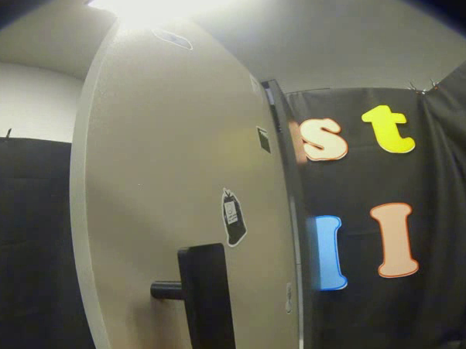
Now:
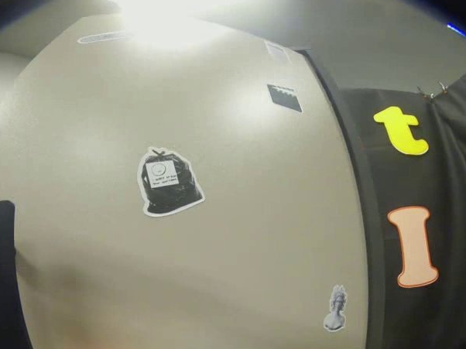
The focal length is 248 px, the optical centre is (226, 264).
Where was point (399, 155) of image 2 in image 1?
[385, 154]
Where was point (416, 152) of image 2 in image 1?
[401, 151]
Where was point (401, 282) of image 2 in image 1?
[381, 272]
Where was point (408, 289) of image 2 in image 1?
[388, 280]
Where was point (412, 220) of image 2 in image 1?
[393, 215]
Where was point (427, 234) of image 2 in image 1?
[408, 229]
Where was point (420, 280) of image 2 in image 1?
[401, 271]
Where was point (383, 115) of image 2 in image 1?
[371, 115]
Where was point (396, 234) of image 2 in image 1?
[377, 229]
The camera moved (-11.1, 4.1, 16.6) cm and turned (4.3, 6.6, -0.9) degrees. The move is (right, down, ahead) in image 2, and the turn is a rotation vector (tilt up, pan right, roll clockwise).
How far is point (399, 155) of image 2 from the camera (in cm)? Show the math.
In image 1: (385, 154)
Lens distortion: too large to triangulate
Depth by eye ≈ 69.1 cm
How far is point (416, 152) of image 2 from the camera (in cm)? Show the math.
In image 1: (401, 151)
Lens distortion: too large to triangulate
Depth by eye ≈ 65.9 cm
